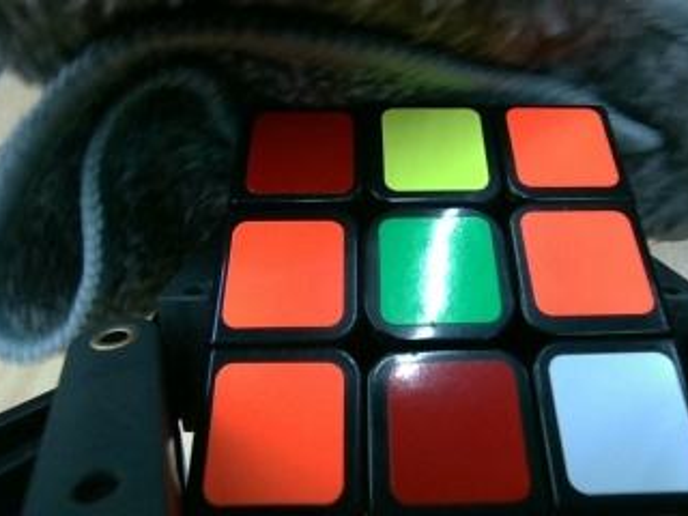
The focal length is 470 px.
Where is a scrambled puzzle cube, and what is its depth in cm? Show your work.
Position in the image: (437, 308)
Opposite edges: (218, 312), (661, 308)
Span in the image = √((661 − 218)² + (312 − 308)²) = 443 px
True span ≈ 6.6 cm
Distance = focal length × true span / span in the image = 470 × 6.6 / 443 = 7.0 cm
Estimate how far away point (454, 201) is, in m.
0.08
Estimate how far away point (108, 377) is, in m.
0.06
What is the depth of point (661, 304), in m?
0.07
